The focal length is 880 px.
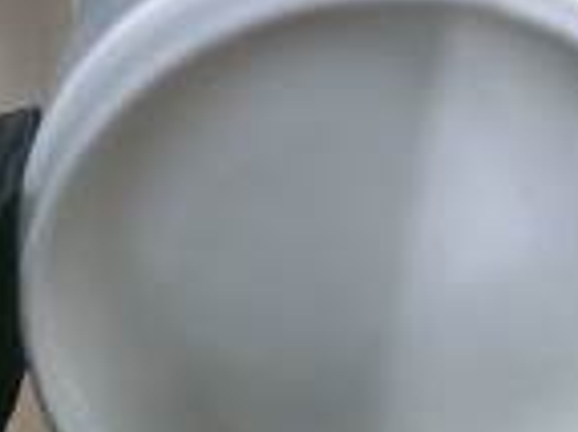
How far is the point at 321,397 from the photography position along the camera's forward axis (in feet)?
0.27

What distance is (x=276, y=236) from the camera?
77 mm

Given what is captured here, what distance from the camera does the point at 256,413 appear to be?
8.3 centimetres

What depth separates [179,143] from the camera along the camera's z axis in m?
0.07

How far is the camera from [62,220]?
0.08m

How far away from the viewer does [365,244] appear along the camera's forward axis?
78 mm

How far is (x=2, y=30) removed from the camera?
0.688 feet

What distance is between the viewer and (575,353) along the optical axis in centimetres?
8.2
